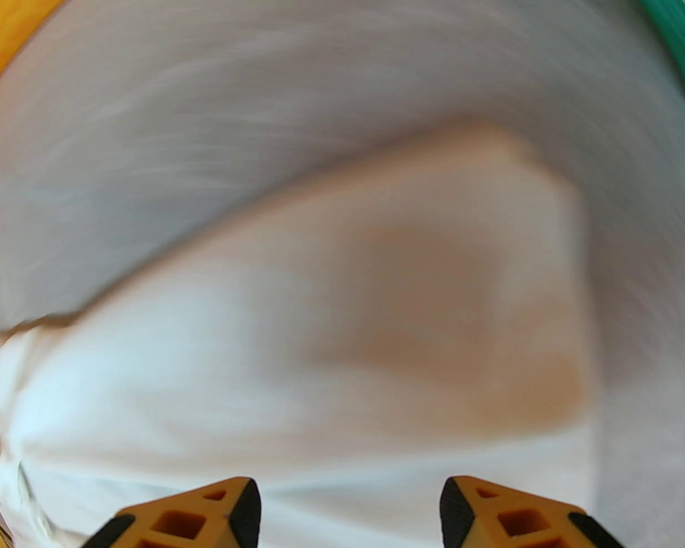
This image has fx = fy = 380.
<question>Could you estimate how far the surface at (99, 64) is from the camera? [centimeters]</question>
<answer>18.0</answer>
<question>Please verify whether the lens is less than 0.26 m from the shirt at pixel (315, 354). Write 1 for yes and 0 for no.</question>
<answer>1</answer>
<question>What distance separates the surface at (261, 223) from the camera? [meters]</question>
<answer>0.145</answer>
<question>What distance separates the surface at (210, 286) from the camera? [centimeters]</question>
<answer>15.0</answer>
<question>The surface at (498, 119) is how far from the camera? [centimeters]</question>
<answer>12.4</answer>
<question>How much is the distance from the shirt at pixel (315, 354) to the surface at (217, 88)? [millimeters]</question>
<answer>128</answer>
